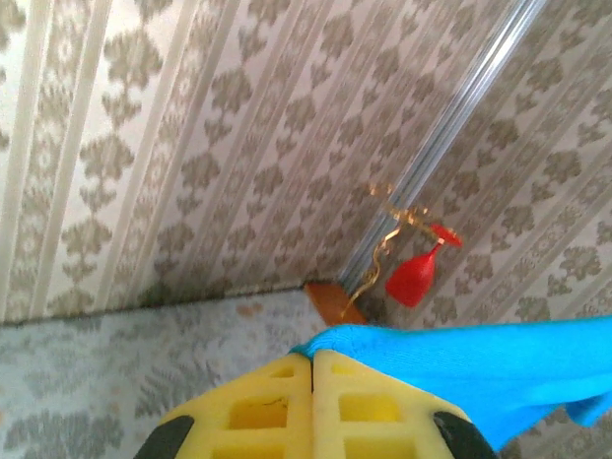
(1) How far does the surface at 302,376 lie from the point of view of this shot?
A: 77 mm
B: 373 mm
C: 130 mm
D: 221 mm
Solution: A
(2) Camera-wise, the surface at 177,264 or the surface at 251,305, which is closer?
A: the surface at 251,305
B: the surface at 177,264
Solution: B
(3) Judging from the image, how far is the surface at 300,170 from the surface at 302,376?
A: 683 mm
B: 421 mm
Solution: A
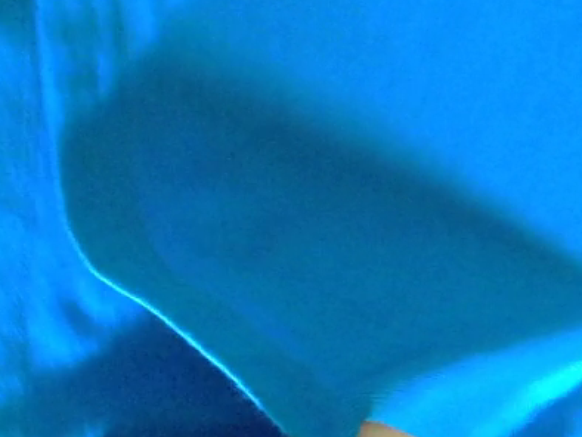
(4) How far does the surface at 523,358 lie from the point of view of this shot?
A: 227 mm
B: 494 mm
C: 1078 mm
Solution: A
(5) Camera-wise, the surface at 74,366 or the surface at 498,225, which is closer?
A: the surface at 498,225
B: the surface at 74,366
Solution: B
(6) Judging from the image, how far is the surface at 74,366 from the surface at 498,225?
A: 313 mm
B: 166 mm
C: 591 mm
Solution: B
